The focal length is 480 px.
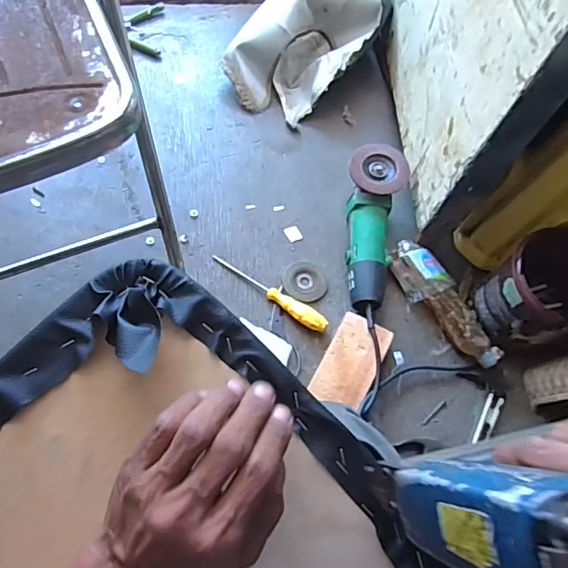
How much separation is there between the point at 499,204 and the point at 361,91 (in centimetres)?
36.5

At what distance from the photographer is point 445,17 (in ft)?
2.560

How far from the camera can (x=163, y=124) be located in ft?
3.086

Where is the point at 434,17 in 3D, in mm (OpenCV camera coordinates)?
(210, -404, 817)

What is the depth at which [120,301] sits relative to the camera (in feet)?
1.035

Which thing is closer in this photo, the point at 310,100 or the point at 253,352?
the point at 253,352

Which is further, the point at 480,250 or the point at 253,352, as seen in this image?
the point at 480,250

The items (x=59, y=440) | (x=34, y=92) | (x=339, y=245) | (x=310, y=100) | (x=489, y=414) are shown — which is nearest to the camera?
(x=59, y=440)

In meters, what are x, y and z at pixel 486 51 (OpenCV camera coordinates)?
(0.232, -0.284, 0.672)

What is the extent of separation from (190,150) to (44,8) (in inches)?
18.28

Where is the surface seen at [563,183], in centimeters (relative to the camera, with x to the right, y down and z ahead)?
(35.7, -13.3, 75.8)

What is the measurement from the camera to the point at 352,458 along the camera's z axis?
0.336 m

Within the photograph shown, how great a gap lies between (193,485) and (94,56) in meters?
0.408

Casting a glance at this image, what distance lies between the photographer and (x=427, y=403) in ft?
2.594

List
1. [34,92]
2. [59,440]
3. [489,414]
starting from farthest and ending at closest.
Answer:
[489,414] → [34,92] → [59,440]

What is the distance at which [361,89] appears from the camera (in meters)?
1.022

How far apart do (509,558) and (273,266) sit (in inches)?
25.68

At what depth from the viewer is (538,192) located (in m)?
0.787

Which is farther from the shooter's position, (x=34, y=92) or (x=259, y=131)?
(x=259, y=131)

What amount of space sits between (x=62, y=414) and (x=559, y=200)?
0.723 m

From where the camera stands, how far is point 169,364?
32.4 cm

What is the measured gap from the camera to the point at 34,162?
390mm

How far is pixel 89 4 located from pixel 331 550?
1.777ft
